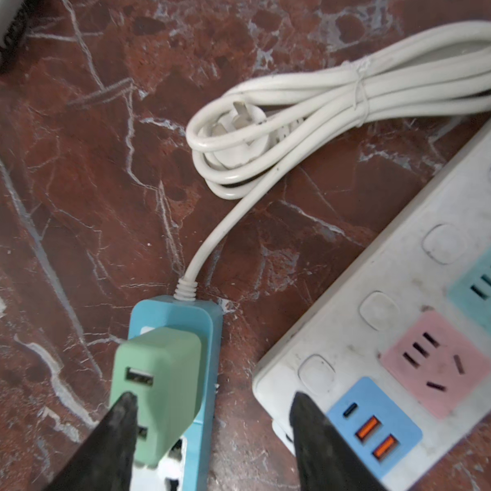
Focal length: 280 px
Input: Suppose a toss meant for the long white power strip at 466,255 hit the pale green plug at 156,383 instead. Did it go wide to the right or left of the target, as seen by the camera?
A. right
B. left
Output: B
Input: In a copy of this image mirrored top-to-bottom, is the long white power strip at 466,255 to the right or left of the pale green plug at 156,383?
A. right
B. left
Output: A
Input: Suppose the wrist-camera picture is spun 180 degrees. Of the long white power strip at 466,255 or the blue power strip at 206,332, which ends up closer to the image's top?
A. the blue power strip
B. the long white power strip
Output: A
